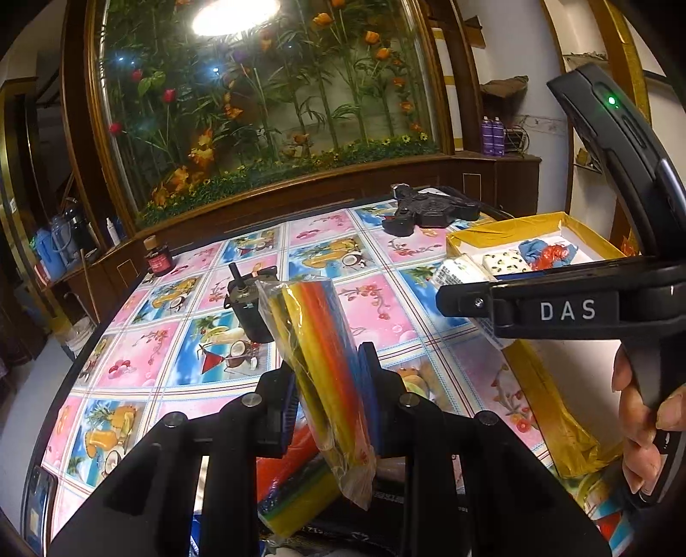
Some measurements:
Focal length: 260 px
- In this image, is the wrapped rainbow sponge pack at (x=320, y=342) over 6 in away from the camera? Write 1 for yes and 0 for no.
= 0
- Along the viewing direction, how far away is the point at (x=181, y=312)? Use inches. Number only.
= 14.1
- I'd like to know which is nearer the camera: the point at (x=287, y=208) or the point at (x=437, y=397).
= point at (x=437, y=397)
- distance from camera to the point at (x=191, y=86)? Use inches. Number only.
= 34.5
- Tell me if the point at (x=226, y=262) is farther away than the point at (x=254, y=161). Write 1 for yes and 0 for no.
= 0
- Determine whether the point at (x=199, y=97) is positioned at a distance of less than 20 in from the camera. Write 1 for yes and 0 for no.
= 0
